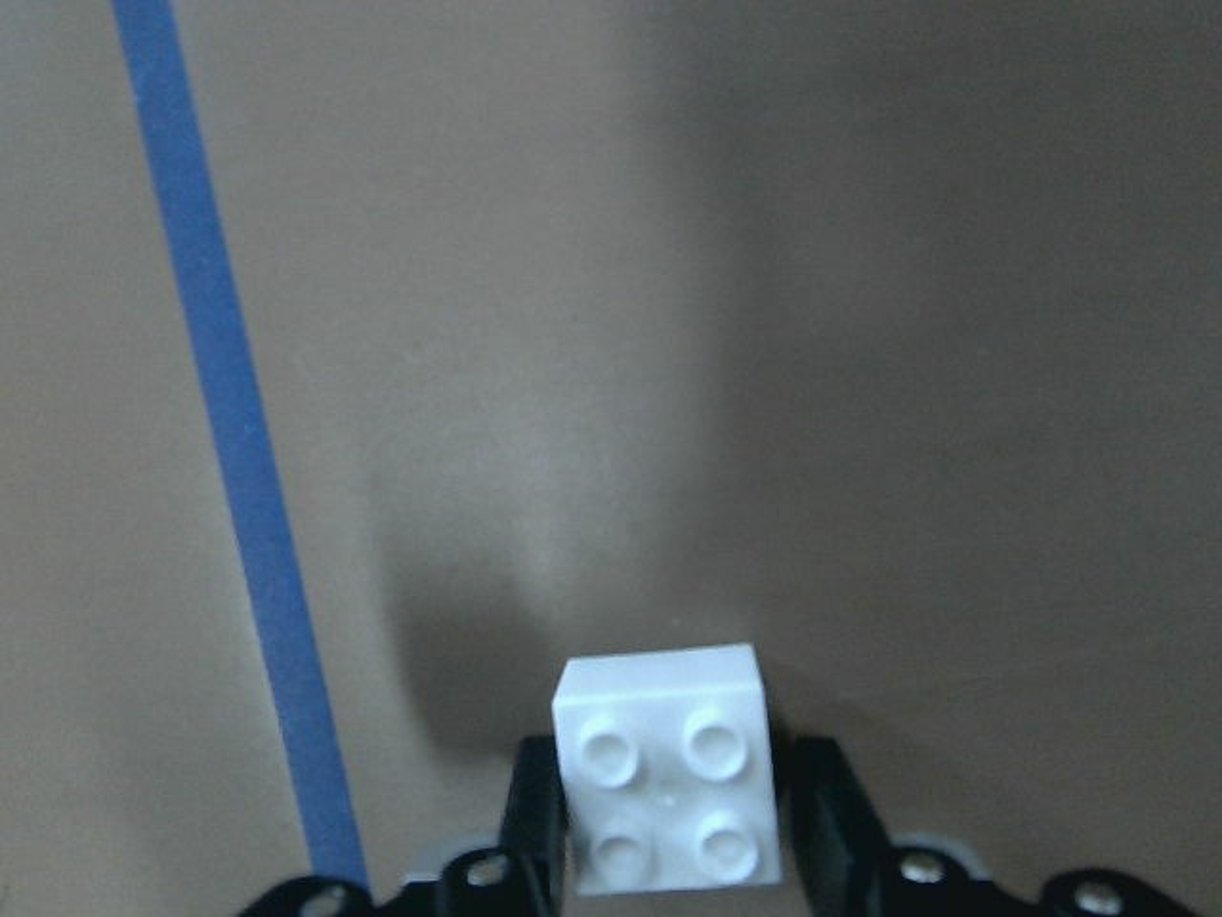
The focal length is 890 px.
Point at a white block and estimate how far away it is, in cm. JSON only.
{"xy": [663, 753], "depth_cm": 13.6}
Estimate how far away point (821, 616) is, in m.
0.151
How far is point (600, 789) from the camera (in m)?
0.136
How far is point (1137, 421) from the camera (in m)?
0.143
